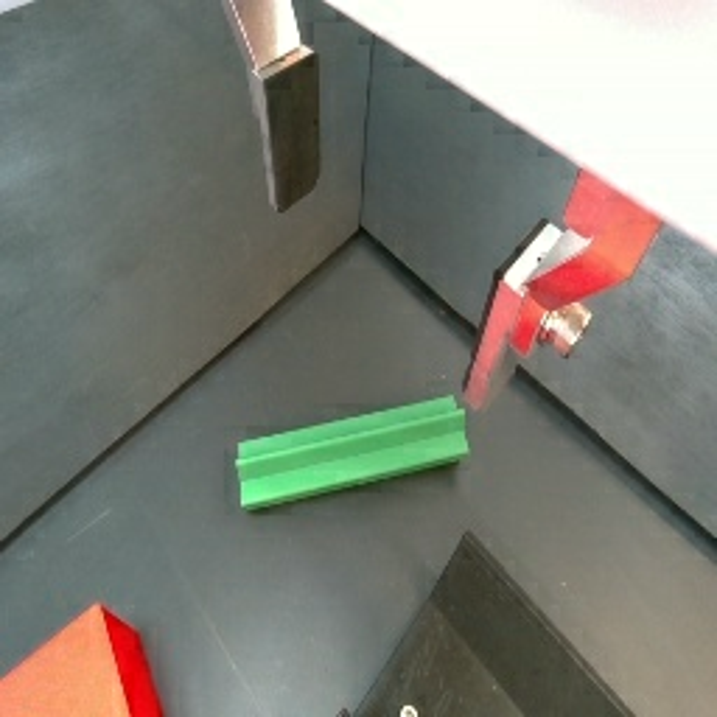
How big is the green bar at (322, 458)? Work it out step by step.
Actual size ≈ 15.0 cm
Endpoints: (239, 477), (463, 427)
Size in pixels = √((463 - 239)² + (477 - 427)²) = 230 px
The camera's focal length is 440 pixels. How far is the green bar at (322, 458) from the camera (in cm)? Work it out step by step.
Distance from the camera = focal length × actual size / size in pixels = 440 × 15.0 / 230 = 28.7 cm
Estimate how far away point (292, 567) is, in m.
0.278
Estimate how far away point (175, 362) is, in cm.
32.9
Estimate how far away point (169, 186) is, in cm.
32.1
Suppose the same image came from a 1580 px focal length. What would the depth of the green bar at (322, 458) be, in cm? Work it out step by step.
Distance from the camera = focal length × actual size / size in pixels = 1580 × 15.0 / 230 = 103.0 cm
